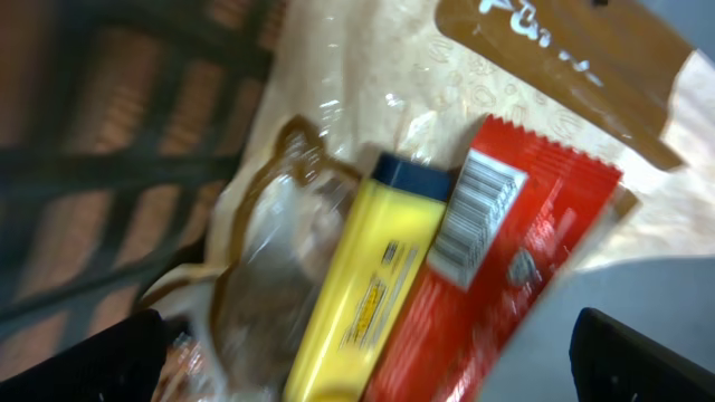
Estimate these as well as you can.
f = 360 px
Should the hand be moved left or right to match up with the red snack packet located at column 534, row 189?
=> right
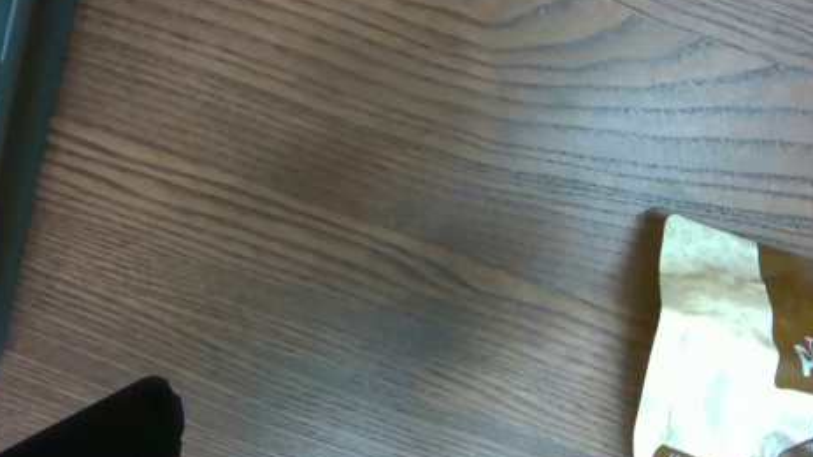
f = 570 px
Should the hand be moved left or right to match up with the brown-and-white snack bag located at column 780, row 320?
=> right
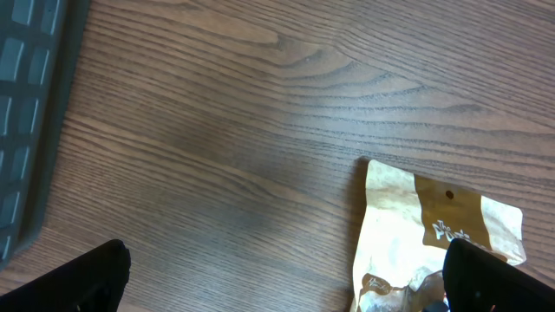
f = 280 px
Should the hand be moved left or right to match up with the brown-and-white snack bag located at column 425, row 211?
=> right
